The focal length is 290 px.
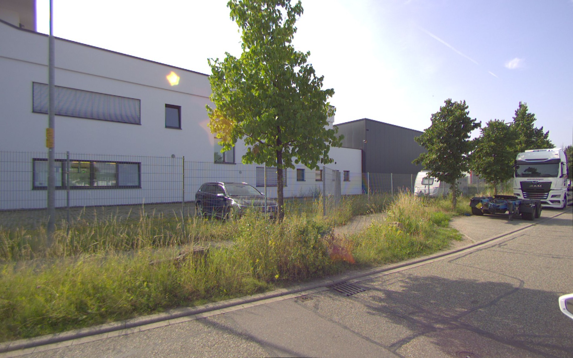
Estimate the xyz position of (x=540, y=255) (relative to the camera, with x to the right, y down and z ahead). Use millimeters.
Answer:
(5493, 1558, 6409)

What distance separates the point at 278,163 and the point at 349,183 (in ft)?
91.9

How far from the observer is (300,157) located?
5.26 m

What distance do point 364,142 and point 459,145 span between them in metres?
18.7

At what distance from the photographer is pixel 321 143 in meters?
5.33

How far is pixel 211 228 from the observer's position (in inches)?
326

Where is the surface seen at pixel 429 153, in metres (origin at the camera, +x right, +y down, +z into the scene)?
(7.43, -1.41, 15.54)

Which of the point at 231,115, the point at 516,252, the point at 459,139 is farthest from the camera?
the point at 459,139

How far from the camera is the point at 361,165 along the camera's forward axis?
33.6 m

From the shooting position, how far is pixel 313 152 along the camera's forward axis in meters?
5.22

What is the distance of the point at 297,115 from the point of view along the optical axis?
4.90m

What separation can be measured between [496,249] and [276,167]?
5.76 metres

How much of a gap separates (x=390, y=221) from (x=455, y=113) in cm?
995

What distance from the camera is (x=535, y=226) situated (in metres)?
11.0

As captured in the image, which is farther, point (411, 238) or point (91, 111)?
point (91, 111)

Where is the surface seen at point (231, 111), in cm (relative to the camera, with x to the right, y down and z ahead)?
(-96, -113, 496)

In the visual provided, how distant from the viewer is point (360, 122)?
33.8 m

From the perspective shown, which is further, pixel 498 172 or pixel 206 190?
pixel 498 172

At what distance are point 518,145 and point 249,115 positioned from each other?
89.7ft

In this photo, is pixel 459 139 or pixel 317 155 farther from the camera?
pixel 459 139

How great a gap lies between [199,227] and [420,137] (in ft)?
42.3

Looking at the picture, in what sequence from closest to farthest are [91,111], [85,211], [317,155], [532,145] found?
1. [317,155]
2. [85,211]
3. [91,111]
4. [532,145]

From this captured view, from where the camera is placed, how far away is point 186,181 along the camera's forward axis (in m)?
20.7
